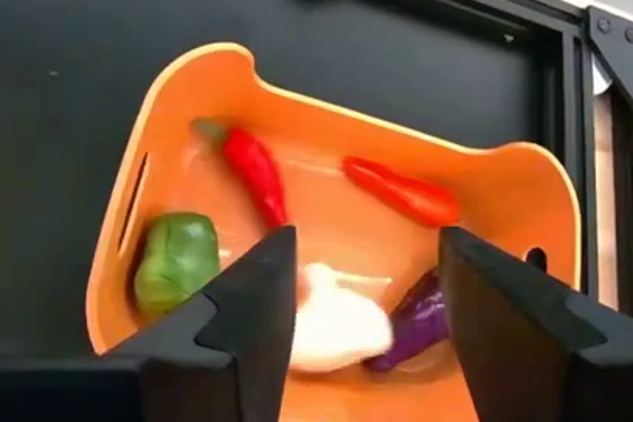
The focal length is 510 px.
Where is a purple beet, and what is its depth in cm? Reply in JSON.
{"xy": [419, 325], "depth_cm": 19.3}
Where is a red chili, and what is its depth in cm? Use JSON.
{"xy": [422, 200], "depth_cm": 21.6}
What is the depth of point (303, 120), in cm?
19.1
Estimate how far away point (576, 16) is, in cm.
27.0
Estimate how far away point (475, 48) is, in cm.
26.4
